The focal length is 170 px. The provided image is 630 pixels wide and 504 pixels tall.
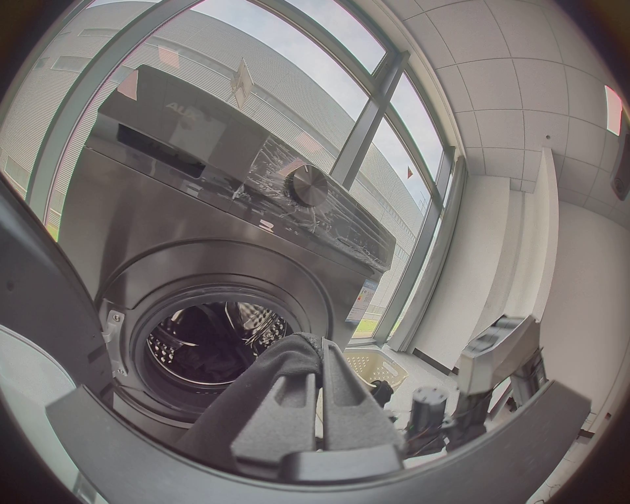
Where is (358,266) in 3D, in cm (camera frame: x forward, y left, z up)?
(33.8, -8.8, -3.0)

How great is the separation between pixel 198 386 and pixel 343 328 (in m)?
0.373

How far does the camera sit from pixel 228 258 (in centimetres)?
20.9

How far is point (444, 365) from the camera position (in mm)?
1580

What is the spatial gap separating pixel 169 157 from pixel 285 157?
0.142 metres

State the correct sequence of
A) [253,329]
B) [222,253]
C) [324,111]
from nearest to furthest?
[222,253] → [253,329] → [324,111]

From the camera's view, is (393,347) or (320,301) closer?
(320,301)

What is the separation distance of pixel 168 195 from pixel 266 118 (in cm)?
93.4

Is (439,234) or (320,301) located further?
(439,234)

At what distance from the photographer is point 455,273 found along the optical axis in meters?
1.786

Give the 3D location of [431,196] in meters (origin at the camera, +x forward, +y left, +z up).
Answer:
(1.871, -1.502, 0.706)

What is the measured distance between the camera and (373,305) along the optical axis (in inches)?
69.93

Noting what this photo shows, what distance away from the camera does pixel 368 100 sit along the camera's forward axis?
1.023m

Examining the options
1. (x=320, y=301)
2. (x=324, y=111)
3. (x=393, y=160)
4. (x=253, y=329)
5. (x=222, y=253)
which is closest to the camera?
(x=222, y=253)

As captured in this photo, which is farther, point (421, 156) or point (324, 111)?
point (421, 156)

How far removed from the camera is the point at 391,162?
1.318m

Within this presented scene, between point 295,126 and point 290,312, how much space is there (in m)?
1.046

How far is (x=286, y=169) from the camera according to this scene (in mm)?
212

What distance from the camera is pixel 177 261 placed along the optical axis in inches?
6.80

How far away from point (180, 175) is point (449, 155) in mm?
2949

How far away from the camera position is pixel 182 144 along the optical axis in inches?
5.24

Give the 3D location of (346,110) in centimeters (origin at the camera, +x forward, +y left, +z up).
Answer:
(100.1, -23.0, 101.6)

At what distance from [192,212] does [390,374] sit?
1088mm
